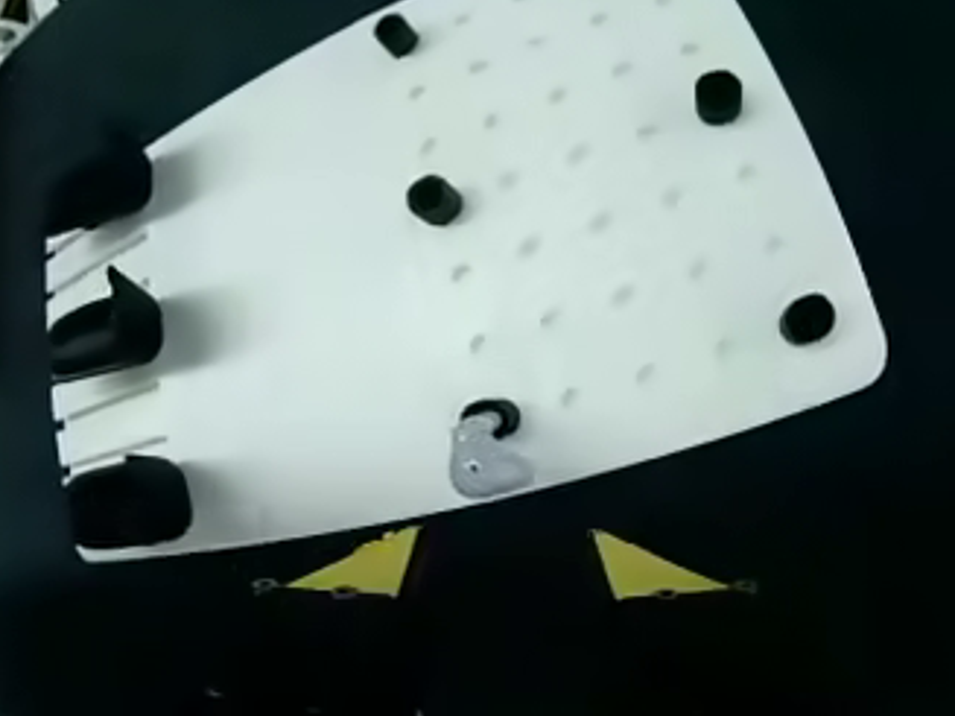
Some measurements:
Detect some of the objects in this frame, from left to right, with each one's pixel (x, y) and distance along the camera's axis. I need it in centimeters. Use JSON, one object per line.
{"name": "black plastic holder", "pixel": [118, 331], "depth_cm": 16.6}
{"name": "black cylindrical peg", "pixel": [392, 30], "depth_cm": 17.3}
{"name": "black cylindrical peg", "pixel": [433, 200], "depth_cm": 16.1}
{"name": "black cylindrical peg", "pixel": [716, 94], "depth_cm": 14.1}
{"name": "black cylindrical peg", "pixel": [807, 320], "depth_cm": 12.8}

